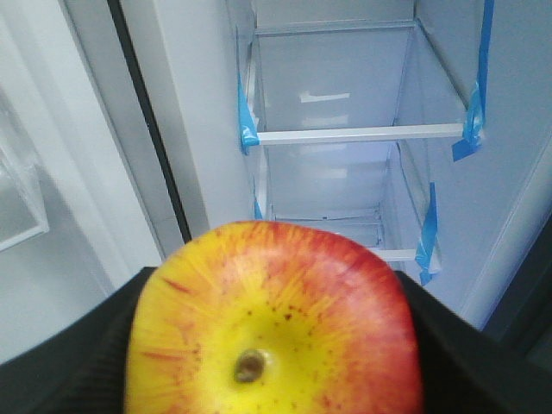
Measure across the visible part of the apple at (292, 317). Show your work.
Real span ≈ 5.6 cm
Edge pixels: (134, 317), (410, 317)
Span in pixels = 410 - 134 = 276 px
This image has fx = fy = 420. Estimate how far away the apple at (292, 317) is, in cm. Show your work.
Distance = focal length * real span / span in pixels = 420 * 5.6 / 276 = 8.5 cm
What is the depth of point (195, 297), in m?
0.08
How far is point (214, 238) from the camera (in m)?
0.09
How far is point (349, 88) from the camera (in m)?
0.82
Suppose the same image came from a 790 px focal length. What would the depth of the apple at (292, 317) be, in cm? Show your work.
Distance = focal length * real span / span in pixels = 790 * 5.6 / 276 = 16.0 cm
